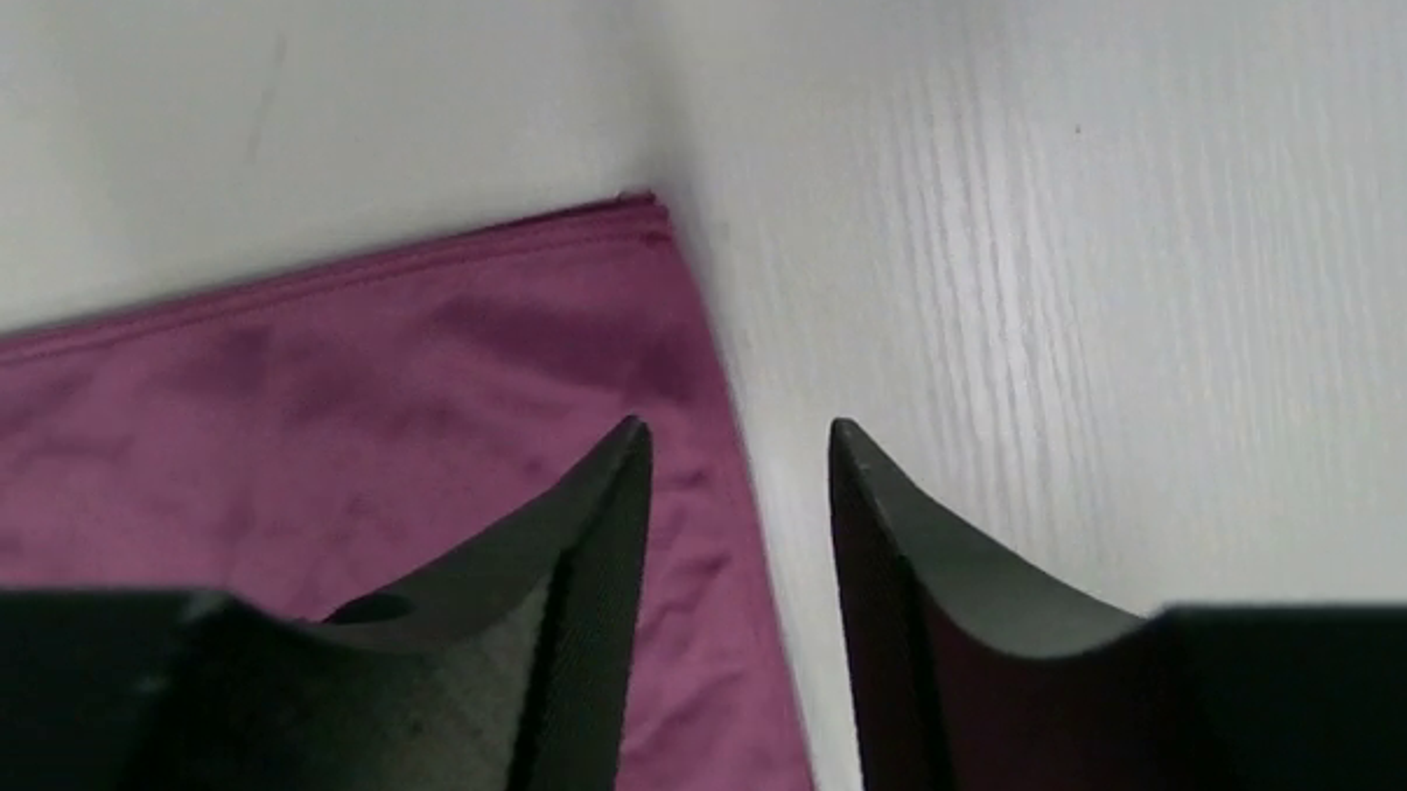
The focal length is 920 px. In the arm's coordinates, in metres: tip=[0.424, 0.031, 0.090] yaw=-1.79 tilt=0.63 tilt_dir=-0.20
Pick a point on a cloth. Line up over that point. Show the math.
Cloth: pixel (283, 444)
Where the gripper would land: (745, 325)
Offset right in the image ~ -0.117 m
Offset up in the image ~ -0.031 m
Image right, in the arm's axes = (cos(yaw), sin(yaw)) = (cos(-1.79), sin(-1.79)) = (-0.217, -0.976)
Image up, in the arm's axes = (-sin(yaw), cos(yaw)) = (0.976, -0.217)
Move = offset right * image right + offset up * image up = -0.117 * (-0.217, -0.976) + (-0.031) * (0.976, -0.217) = (-0.005, 0.121) m
Target = tip + move = (0.424, 0.031) + (-0.005, 0.121) = (0.419, 0.152) m
Length of the move = sqrt((-0.005)**2 + 0.121**2) = 0.121 m
Lined up already (within 0.02 m)? 0.121 >= 0.02, so no
